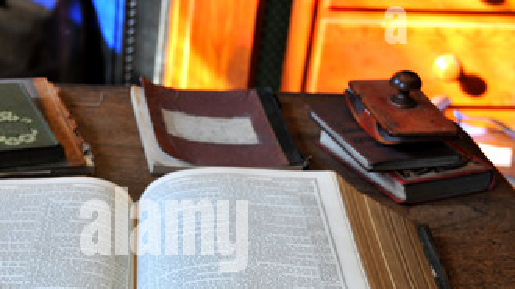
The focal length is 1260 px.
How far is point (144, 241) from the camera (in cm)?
116.9
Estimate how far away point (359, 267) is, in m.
1.14
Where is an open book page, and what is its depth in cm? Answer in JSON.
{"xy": [10, 267], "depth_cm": 111.9}
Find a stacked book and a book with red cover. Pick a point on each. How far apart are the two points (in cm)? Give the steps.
Stacked book: at (403, 158), depth: about 131.2 cm
Book with red cover: at (420, 177), depth: about 130.8 cm
Gap across the image: about 2.6 cm
Depth gap = 131.2 - 130.8 = 0.4 cm
Distance = sqrt(gap across the image^2 + depth gap^2) = sqrt(2.6^2 + 0.4^2) = 2.6 cm
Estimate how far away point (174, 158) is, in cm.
133.2
